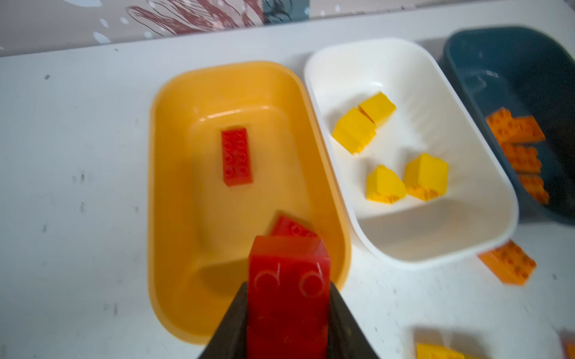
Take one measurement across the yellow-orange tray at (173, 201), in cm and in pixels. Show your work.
Physical span ≈ 16.4 cm
Edges: (148, 223), (331, 165)
Span in pixels = sqrt((331 - 148)^2 + (223 - 165)^2) = 192 px
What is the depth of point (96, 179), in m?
0.246
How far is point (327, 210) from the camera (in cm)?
19.7
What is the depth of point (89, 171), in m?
0.248
